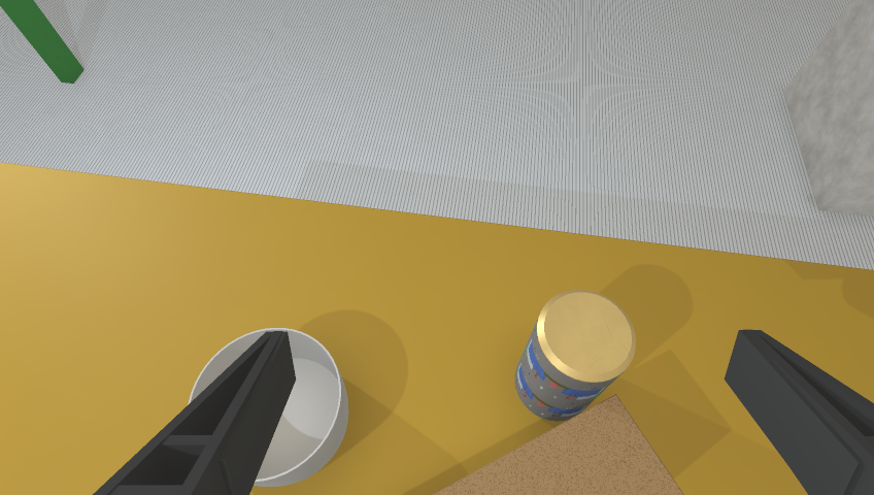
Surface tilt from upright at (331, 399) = 90 degrees
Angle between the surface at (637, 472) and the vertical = 90 degrees
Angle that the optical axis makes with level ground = 59 degrees
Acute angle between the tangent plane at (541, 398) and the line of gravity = 0 degrees
